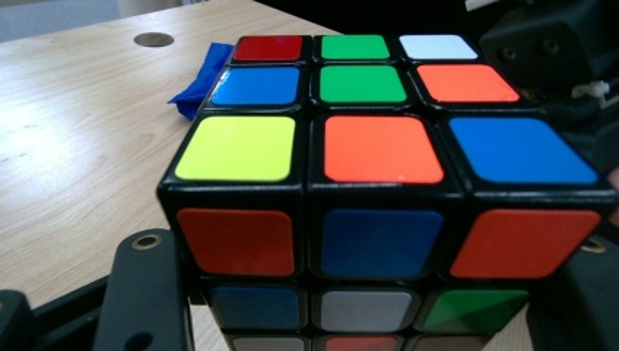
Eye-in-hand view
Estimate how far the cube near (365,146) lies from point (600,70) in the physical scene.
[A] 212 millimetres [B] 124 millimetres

B

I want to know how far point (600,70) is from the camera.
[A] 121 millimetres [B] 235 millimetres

A

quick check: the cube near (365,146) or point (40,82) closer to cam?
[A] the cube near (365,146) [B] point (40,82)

A

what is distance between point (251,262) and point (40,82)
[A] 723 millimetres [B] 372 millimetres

B

